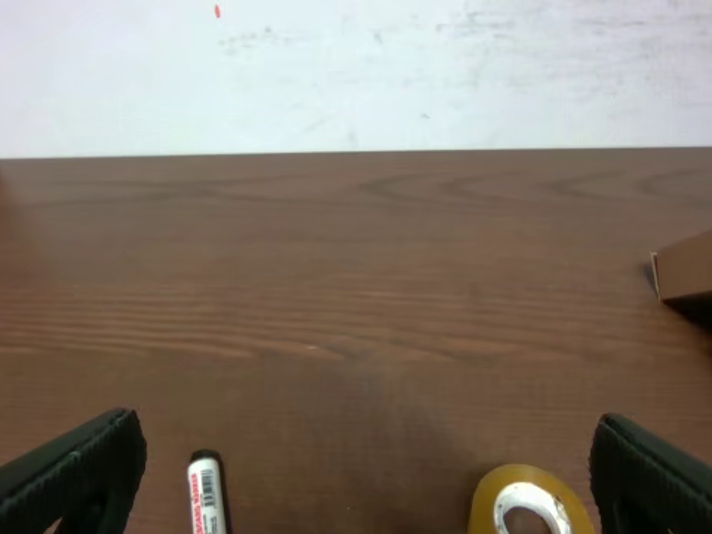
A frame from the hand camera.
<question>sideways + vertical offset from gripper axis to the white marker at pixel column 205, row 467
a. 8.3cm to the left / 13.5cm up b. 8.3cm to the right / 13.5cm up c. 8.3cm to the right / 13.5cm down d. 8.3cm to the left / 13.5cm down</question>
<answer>d.</answer>
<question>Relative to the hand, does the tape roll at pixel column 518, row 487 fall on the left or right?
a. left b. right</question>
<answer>b.</answer>
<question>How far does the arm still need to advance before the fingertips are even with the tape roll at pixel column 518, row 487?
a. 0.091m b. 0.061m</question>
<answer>a.</answer>
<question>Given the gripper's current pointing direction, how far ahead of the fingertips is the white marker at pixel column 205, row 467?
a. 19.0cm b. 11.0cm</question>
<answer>b.</answer>
